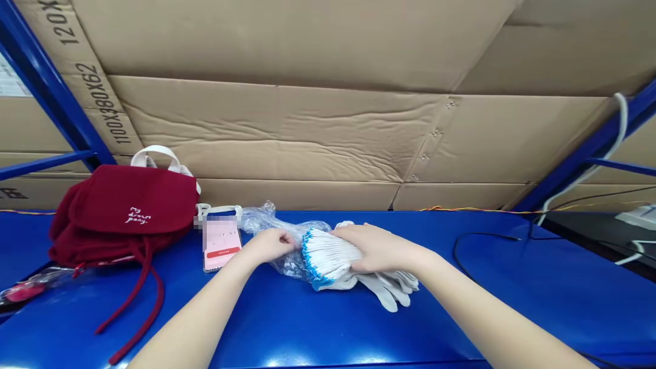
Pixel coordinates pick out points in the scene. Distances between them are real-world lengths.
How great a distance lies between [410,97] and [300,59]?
238 millimetres

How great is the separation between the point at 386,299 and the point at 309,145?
420 mm

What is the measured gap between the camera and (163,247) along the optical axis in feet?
1.109

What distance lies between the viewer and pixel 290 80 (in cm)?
35.4

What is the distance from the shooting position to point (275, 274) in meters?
0.328

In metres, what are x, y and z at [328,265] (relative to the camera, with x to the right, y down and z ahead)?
(0.000, 0.174, 0.306)

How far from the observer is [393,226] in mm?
564

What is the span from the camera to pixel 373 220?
59.0 cm

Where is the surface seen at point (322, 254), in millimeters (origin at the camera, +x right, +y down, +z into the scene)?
(-11, 158, 323)

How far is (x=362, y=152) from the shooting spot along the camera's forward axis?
0.499m

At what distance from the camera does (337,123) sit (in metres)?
0.437

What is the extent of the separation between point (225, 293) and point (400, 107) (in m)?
0.538

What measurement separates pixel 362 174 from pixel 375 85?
0.857 ft

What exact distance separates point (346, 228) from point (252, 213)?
239 millimetres

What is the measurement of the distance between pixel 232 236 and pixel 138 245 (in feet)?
0.546

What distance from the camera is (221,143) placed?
0.418 m

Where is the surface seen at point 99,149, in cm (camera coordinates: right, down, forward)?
(-51.5, -10.7, 35.3)

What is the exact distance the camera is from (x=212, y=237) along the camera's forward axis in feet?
1.243
